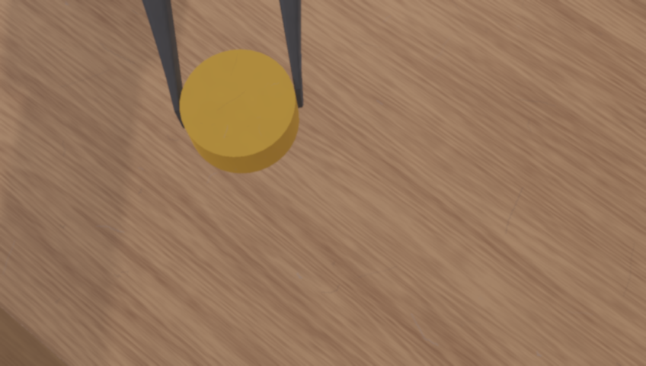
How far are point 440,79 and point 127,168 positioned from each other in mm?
211

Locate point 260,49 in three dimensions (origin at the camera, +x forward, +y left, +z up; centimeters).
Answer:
(67.6, 4.1, 8.9)

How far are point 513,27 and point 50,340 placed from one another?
0.359 m

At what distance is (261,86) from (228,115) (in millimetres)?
18

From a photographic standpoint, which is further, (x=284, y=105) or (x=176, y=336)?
(x=176, y=336)

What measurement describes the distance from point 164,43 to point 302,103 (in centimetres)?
6.1

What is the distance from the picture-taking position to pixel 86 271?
24.23 inches

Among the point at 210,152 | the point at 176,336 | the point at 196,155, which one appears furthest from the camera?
the point at 196,155

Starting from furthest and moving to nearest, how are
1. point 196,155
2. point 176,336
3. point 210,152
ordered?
point 196,155 > point 176,336 > point 210,152

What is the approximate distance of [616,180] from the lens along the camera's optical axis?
25.04 inches

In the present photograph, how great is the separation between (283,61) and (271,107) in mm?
276

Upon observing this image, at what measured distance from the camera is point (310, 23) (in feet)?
2.243

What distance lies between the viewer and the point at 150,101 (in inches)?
26.03

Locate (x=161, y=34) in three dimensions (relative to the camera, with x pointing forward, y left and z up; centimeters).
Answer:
(41.4, 6.6, 6.1)

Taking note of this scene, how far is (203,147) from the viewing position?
39.7 centimetres

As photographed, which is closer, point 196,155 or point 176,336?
point 176,336

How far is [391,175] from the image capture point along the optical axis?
2.095 feet

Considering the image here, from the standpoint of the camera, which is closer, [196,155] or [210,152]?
[210,152]

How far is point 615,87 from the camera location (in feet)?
2.172

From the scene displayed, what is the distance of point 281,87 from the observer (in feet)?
1.322

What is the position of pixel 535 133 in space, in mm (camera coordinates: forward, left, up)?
(649, -136, 31)

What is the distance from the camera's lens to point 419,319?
23.68 inches
